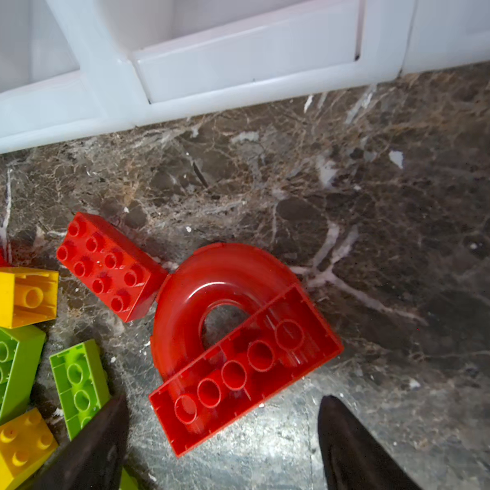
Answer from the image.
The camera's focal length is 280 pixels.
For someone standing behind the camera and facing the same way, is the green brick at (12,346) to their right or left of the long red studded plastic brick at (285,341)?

left

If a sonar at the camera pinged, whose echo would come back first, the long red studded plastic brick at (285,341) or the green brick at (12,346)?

the long red studded plastic brick

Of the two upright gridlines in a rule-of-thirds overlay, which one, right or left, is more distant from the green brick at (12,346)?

right

